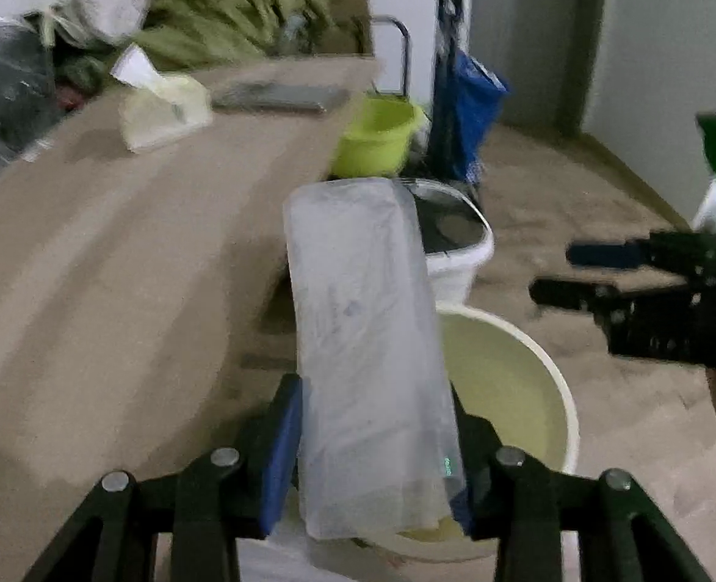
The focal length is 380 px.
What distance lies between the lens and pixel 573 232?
1418mm

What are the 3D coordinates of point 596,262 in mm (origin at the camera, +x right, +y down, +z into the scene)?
(160, -19, 215)

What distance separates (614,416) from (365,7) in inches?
79.22

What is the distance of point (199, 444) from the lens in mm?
137

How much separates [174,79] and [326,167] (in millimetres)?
218

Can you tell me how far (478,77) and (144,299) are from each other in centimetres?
125.5

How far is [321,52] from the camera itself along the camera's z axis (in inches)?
48.14

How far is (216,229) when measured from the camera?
22.6 centimetres

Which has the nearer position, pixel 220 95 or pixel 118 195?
pixel 118 195

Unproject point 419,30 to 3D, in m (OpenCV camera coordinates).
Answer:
(0.323, -1.372, 1.605)

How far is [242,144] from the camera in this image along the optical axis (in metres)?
0.31

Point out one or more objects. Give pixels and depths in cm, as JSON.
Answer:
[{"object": "round cream plastic bin", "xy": [514, 391], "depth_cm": 34.3}]

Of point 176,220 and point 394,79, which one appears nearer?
point 176,220

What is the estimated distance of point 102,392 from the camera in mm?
144

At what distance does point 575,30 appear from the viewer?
1.72 meters

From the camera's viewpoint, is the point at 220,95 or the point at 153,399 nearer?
the point at 153,399

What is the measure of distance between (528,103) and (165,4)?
235.7 centimetres

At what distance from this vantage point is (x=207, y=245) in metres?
0.22
